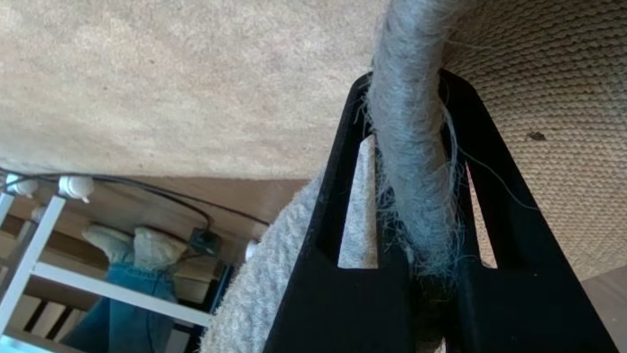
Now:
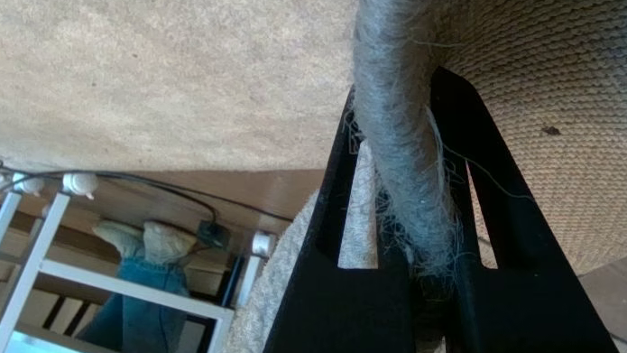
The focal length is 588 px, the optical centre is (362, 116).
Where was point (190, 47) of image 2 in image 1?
[210, 55]
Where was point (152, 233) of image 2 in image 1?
[142, 239]
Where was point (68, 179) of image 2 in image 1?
[64, 181]
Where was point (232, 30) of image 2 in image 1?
[254, 40]
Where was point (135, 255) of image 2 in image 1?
[124, 261]
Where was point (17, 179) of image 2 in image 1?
[11, 180]
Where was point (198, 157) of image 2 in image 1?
[201, 164]
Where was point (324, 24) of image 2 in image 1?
[346, 38]
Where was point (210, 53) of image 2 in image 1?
[229, 62]
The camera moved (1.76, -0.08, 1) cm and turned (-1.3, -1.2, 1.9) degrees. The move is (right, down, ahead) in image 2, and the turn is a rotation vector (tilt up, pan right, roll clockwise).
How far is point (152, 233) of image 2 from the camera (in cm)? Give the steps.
Same point in image 1: (142, 239)
Lens distortion: small
With the camera's turn undone = (142, 239) rotated by (1.3, 1.2, -1.9) degrees = (161, 231)
Shift in x = 161 - 152 = 9 px, too small to triangulate
Estimated depth ≈ 137.0 cm
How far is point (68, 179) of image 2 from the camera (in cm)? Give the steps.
Same point in image 1: (64, 181)
Lens distortion: small
With the camera's turn undone = (64, 181) rotated by (1.3, 1.2, -1.9) degrees = (82, 176)
Shift in x = 82 - 68 = 14 px
Pixels from centre = 82 - 362 = -280 px
Depth = (focal length × move right - pixels from centre × move ahead) / shift = (588 × 1.76 - (-280) × 1) / 14 = (1034.88 - (-280)) / 14 = 1314.88 / 14 = 93.9 cm
